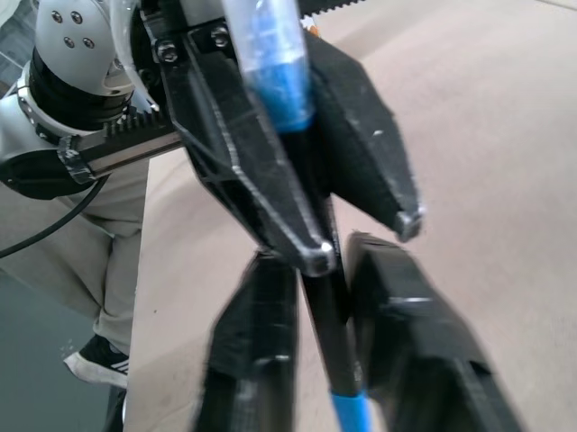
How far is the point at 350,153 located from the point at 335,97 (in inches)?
0.44

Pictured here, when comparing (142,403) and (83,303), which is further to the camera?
(83,303)

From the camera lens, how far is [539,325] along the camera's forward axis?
13.8cm

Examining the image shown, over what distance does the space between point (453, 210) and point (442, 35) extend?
18.2cm

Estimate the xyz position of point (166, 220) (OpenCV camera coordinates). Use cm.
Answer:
(-10.4, 0.4, 31.5)

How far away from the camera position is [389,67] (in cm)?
29.4

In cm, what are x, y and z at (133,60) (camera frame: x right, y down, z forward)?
(-4.8, -4.9, 11.2)

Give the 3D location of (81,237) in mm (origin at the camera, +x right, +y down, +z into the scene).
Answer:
(-482, 52, 840)

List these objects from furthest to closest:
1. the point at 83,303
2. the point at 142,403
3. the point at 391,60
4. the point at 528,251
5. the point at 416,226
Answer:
the point at 83,303, the point at 391,60, the point at 142,403, the point at 528,251, the point at 416,226

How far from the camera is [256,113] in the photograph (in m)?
0.068

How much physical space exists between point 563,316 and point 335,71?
13.6 centimetres

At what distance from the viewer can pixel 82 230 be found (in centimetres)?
84.4

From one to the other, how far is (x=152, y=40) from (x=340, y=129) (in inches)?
2.45

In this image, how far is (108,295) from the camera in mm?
861

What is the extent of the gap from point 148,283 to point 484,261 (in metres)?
0.227

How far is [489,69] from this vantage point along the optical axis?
0.238 metres

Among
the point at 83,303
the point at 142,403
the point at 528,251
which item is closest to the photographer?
the point at 528,251

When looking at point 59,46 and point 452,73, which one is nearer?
point 59,46

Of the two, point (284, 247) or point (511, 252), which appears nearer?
point (284, 247)

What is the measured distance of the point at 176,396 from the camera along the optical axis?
201mm

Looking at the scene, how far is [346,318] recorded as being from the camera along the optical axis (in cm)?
8.3

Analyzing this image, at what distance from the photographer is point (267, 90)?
0.068 m
